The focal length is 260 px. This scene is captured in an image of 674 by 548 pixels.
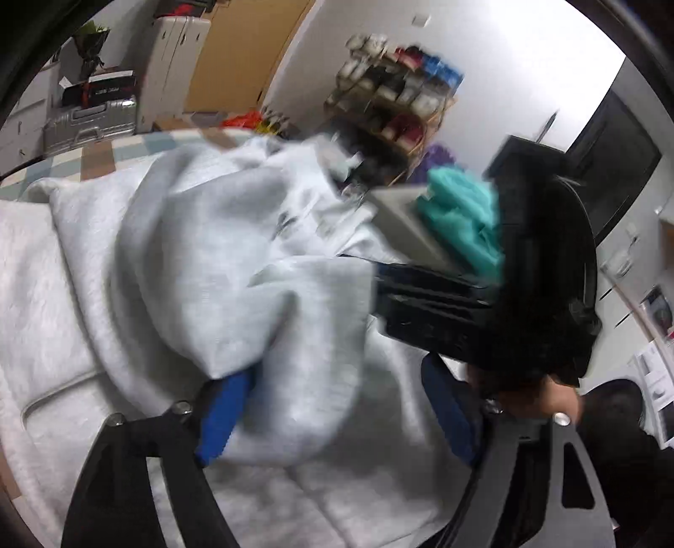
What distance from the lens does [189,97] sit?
118.8 centimetres

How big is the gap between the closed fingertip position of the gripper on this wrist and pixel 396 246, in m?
0.24

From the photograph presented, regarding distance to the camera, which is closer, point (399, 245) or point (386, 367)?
point (386, 367)

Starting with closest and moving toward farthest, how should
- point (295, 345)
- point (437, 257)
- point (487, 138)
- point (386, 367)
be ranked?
point (295, 345) < point (386, 367) < point (437, 257) < point (487, 138)

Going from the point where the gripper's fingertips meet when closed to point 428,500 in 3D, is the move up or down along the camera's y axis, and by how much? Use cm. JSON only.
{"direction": "down", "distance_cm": 11.6}

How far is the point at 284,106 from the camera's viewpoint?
1622 mm

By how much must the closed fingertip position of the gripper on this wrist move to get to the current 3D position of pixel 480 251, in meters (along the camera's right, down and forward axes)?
(0.199, -0.086, 0.187)

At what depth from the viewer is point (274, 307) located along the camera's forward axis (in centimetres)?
10.5

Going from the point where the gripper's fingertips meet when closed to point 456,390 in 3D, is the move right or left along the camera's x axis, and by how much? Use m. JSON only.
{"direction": "right", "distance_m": 0.044}

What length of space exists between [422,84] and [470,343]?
50.37 inches

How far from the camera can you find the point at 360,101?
3.569ft

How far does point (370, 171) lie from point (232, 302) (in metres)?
1.27

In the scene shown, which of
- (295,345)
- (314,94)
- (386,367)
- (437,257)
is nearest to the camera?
(295,345)

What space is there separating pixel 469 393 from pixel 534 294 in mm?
42

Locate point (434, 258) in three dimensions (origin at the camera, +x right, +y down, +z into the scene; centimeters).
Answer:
(12.4, -3.8, 31.0)

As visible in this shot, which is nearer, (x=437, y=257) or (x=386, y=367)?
(x=386, y=367)

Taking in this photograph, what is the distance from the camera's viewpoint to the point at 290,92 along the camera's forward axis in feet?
5.08

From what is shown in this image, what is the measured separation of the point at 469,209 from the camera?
1.053 ft

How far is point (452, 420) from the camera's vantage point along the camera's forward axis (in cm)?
7.5

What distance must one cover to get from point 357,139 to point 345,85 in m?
0.34

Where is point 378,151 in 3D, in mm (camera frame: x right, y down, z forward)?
(212, -706, 1187)

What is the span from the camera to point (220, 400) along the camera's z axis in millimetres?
78

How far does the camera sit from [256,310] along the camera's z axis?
0.10m

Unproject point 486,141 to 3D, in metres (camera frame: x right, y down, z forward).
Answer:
(0.779, -0.769, 1.013)

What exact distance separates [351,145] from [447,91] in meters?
0.59

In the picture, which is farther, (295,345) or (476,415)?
(295,345)

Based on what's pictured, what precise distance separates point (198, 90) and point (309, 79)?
0.81 m
